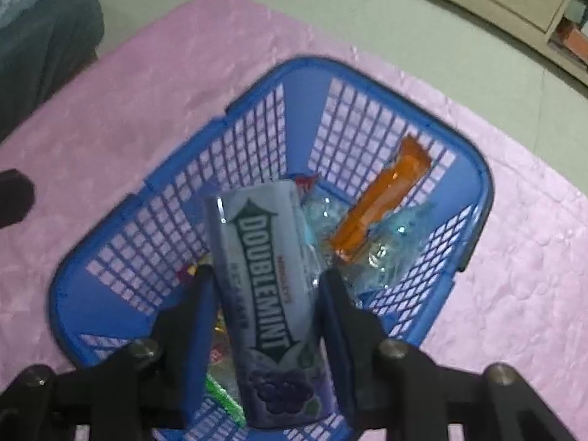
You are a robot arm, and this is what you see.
Prompt: If the camera were level and pointing due south, would the blue plastic basket @ [478, 158] be toward the east or west?
Response: west

Prompt: If a person has spotted the orange stick pack @ [378, 207], is looking leftward in the picture the right advice for finding the grey-purple Doublemint gum pack @ [266, 286]?
Response: yes

Prompt: Copying the photo's arrangement of the grey-purple Doublemint gum pack @ [266, 286] and the orange stick pack @ [378, 207] onto a shelf, which side would the orange stick pack @ [378, 207] occupy, left or right?
Response: right

Prompt: Would a person facing the camera need to reach to their left to get the blue plastic basket @ [478, 158]?
Response: yes

